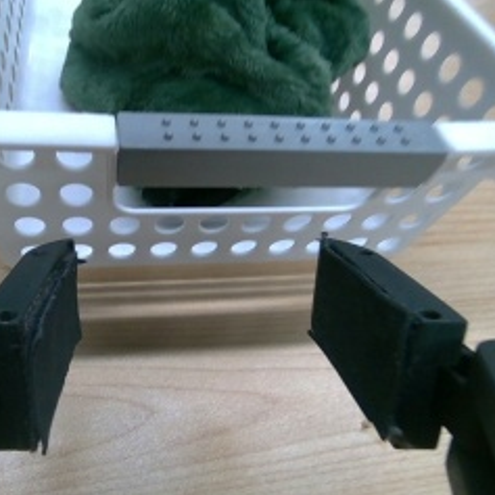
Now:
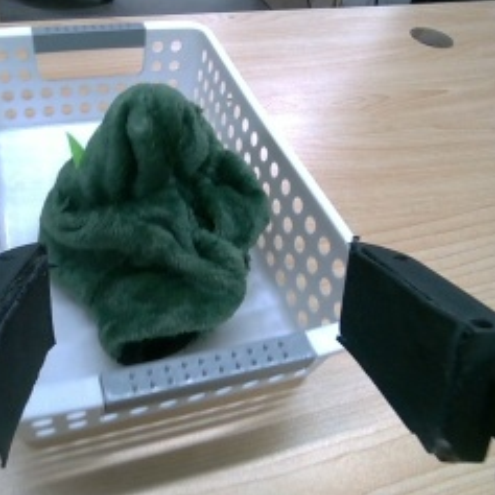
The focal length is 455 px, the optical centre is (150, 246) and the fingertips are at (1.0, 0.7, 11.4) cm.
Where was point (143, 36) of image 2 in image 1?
out of view
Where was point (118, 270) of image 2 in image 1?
[160, 78]
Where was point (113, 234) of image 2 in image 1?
[161, 5]
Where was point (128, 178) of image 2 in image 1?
out of view
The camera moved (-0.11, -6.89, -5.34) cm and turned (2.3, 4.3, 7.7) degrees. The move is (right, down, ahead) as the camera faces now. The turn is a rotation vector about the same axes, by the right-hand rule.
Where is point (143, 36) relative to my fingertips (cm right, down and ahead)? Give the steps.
In image 1: out of view, so can't triangulate
Depth by eye ≈ 32.5 cm
Right of the camera = (x - centre x) * depth / focal length = (143 - 150) * 32.5 / 455 = -0.5 cm
Down from the camera = (y - centre y) * depth / focal length = (36 - 246) * 32.5 / 455 = -15.0 cm
From the fingertips = (right, down, depth) - fingertips = (-0.5, -15.0, 32.5) - (1.0, 0.7, 11.4) = (-1.5, -15.7, 21.1) cm
If I closed now, would that point be between the fingertips? no
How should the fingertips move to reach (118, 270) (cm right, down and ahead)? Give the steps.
In image 1: (160, 78)
Lens distortion: small
Corrected for the turn = (160, 78) rotated by (-2.3, -4.3, -7.7) degrees = (105, 100)
Disparity in y = 100 - 270 = -170 px
Pixels from centre = 100 - 246 = -146 px
Depth = (focal length * move down - pixels from centre * move ahead) / disparity = (455 * (-6.89) - (-146) * (-5.34)) / (-170) = (-3134.95 - 779.64) / (-170) = -3914.59 / (-170) = 23.0 cm
Right of the camera = (x - centre x) * depth / focal length = (118 - 150) * 23.0 / 455 = -1.6 cm
Down from the camera = (y - centre y) * depth / focal length = (270 - 246) * 23.0 / 455 = 1.2 cm
From the fingertips = (right, down, depth) - fingertips = (-1.6, 1.2, 23.0) - (1.0, 0.7, 11.4) = (-2.6, 0.5, 11.6) cm
If I closed now, would that point be between the fingertips? no
